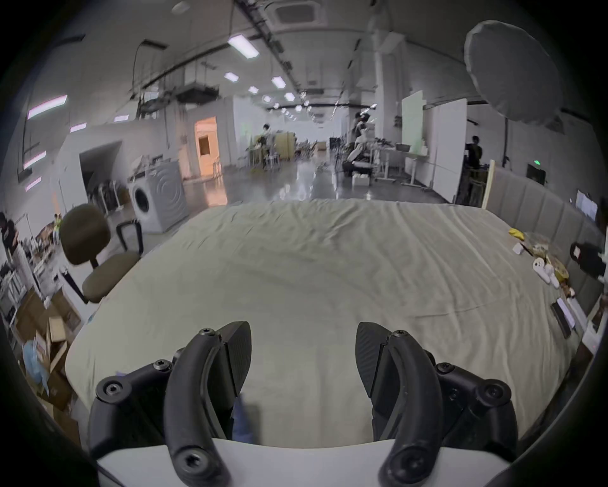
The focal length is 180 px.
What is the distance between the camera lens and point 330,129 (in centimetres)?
593.2

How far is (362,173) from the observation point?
3.729 m

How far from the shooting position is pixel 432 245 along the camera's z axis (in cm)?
54.7

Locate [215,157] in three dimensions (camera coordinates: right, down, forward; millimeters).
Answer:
(-3532, -3436, 6090)

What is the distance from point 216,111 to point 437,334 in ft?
26.253

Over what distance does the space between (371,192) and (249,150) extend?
16.919 feet

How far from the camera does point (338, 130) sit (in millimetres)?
5906

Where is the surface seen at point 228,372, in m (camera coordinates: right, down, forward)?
(-0.037, 0.063, 0.070)

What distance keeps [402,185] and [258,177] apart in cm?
366.4

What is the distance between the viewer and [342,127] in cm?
580.0

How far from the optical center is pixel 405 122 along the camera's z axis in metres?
3.248

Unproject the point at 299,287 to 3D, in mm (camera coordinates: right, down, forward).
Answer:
(-11, 104, 423)

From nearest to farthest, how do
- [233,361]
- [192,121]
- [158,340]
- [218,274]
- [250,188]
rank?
[233,361] < [158,340] < [218,274] < [250,188] < [192,121]

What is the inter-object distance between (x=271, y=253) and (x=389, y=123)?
595.3 centimetres

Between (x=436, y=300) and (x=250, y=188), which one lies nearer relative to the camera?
(x=436, y=300)

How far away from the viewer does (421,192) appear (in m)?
2.984

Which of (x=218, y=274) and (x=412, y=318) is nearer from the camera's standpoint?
(x=412, y=318)

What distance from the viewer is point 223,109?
5.097 meters

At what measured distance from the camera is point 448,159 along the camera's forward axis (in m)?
2.183

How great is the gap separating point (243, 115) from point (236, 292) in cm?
777.0

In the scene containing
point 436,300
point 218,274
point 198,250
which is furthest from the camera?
point 198,250

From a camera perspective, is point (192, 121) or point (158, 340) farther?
point (192, 121)

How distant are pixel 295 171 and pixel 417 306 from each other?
16.997 ft
